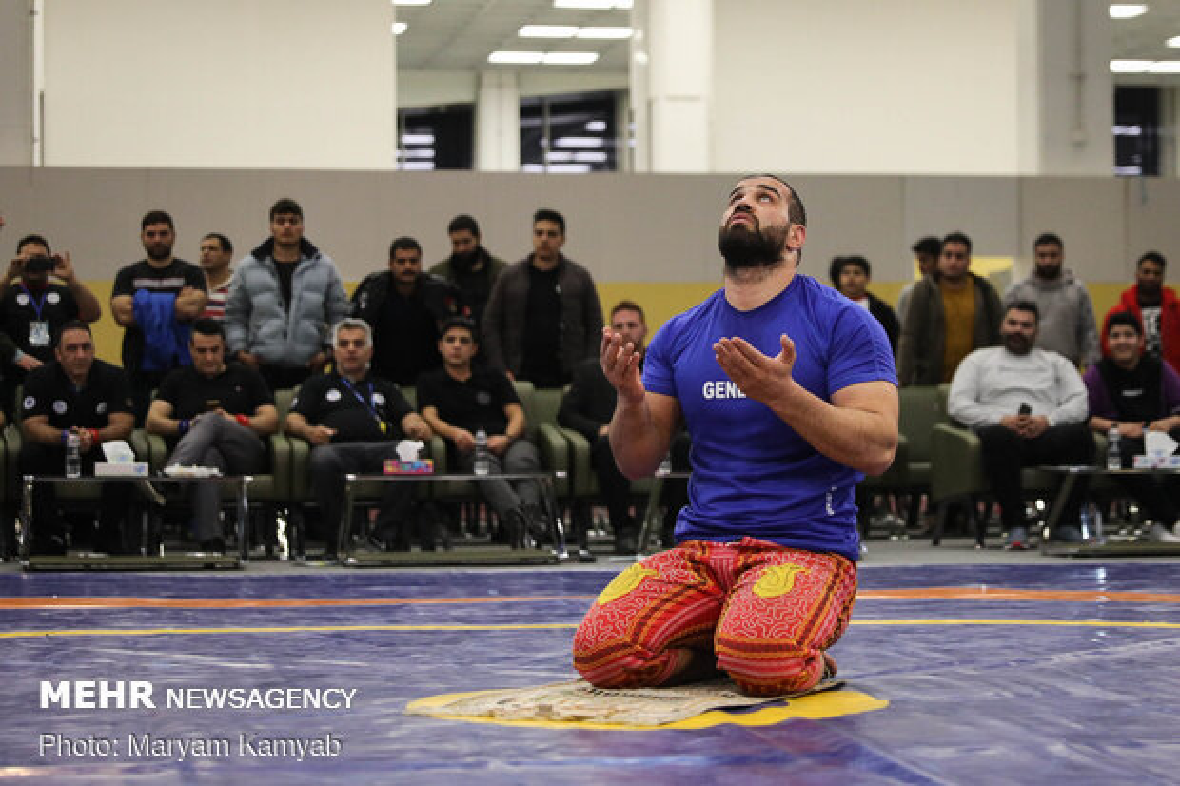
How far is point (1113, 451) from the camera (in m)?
9.172
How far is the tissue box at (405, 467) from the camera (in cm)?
872.7
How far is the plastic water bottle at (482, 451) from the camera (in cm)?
907.8
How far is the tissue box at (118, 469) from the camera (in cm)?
841.4
